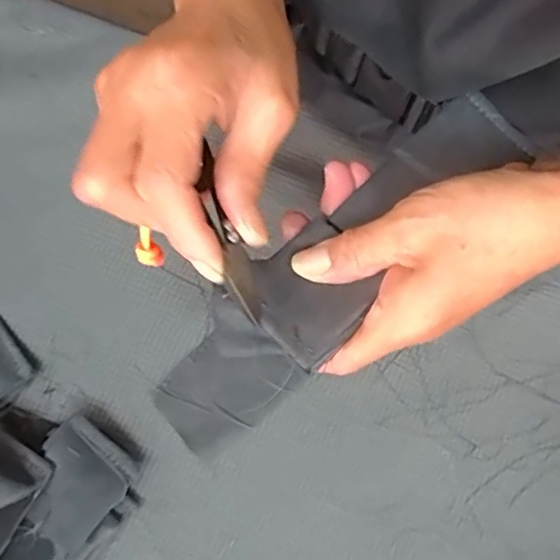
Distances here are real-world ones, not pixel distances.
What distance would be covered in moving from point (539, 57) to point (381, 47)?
0.312 feet

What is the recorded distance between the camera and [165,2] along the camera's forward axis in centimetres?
137.2

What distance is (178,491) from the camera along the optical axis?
0.349 m

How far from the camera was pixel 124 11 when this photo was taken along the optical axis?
1.349 metres

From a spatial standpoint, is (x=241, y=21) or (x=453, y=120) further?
(x=453, y=120)

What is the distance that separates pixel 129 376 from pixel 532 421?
0.226 m

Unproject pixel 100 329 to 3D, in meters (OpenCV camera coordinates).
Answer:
(-0.101, 0.028, 0.370)

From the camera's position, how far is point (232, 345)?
25.5cm

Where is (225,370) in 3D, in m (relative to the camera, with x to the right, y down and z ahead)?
(-0.021, 0.036, 0.257)

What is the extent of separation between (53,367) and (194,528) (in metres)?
0.119

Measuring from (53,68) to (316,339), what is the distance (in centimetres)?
25.9

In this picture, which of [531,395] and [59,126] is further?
[59,126]

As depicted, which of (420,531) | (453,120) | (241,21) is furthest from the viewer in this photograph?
(420,531)

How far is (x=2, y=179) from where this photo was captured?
38.7cm

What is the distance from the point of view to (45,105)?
1.277 ft

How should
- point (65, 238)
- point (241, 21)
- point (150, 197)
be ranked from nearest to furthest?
1. point (150, 197)
2. point (241, 21)
3. point (65, 238)

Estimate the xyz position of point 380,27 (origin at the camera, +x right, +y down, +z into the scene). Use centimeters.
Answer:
(4.6, -11.4, 27.7)

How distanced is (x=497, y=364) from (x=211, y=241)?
20.1 centimetres

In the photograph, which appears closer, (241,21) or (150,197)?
(150,197)

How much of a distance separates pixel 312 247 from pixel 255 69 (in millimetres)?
74

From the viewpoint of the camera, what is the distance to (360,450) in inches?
13.57

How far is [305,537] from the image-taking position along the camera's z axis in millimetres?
336

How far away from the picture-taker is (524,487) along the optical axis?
1.095ft
